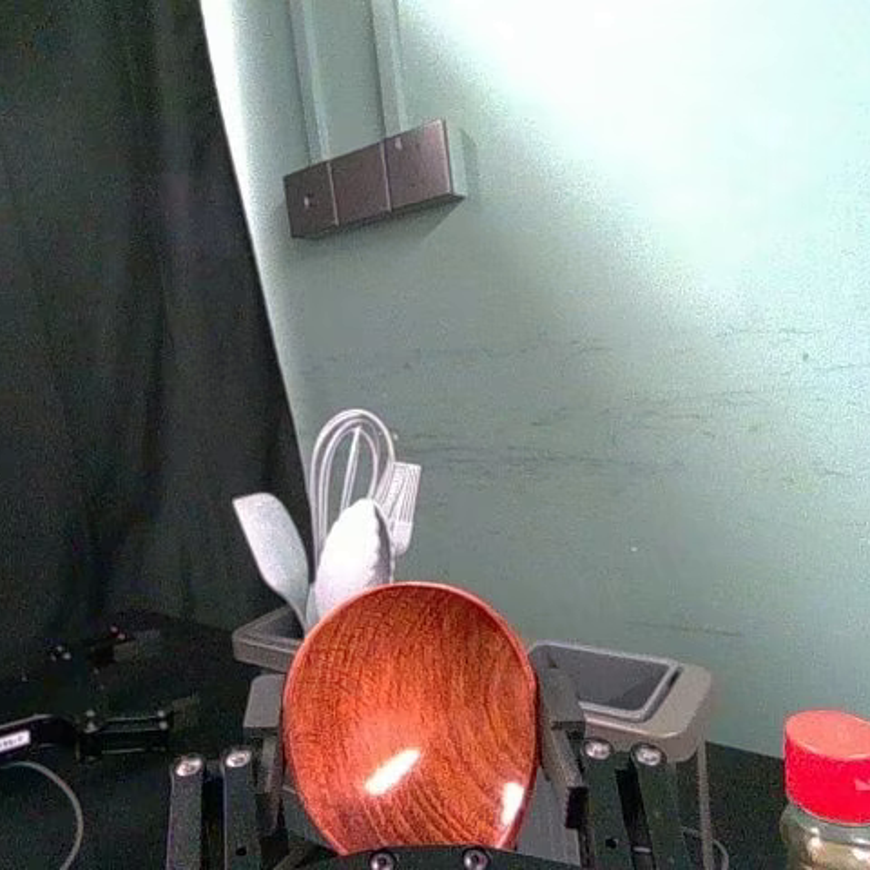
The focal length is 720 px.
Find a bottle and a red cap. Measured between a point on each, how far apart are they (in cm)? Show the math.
Bottle: pixel (836, 829), depth ≈ 23.8 cm
Red cap: pixel (836, 753), depth ≈ 23.6 cm
Offset in the image plane ≈ 2.7 cm
Depth offset = 23.8 - 23.6 = 0.2 cm
Total distance = √(offset in the image plane² + depth offset²) = √(2.7² + 0.2²) = 2.7 cm
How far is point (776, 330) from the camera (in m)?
0.700
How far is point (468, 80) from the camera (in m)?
0.844
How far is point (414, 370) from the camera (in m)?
0.967
